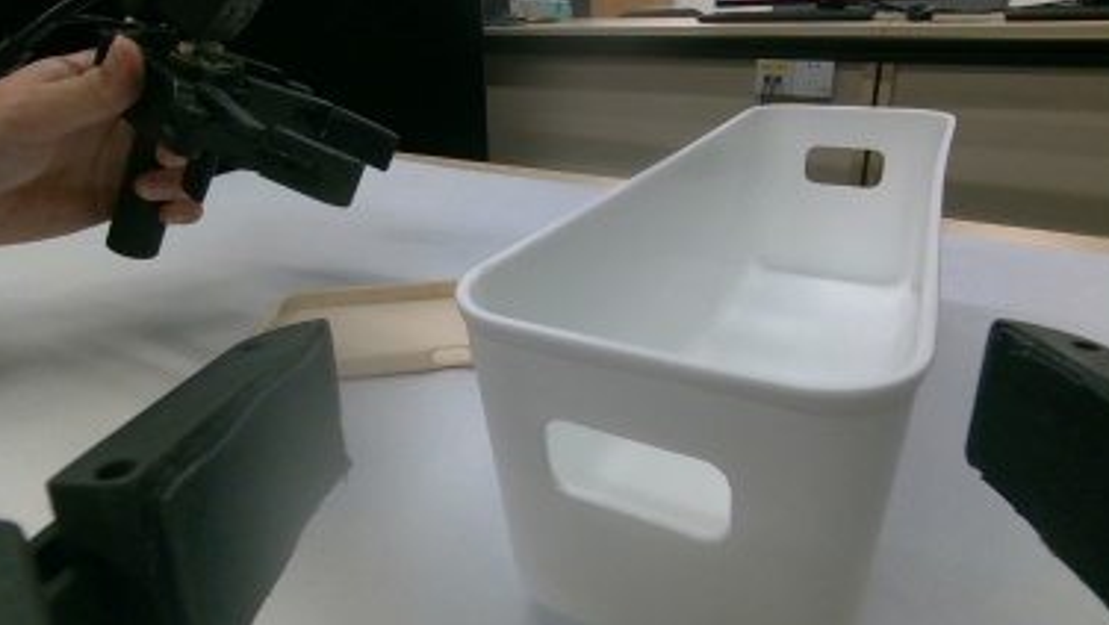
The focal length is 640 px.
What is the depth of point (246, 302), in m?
0.370
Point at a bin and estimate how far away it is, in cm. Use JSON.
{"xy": [709, 387], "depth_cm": 11.4}
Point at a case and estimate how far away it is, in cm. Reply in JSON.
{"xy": [373, 331], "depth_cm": 33.0}
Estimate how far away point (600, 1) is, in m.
4.708
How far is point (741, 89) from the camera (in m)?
1.513
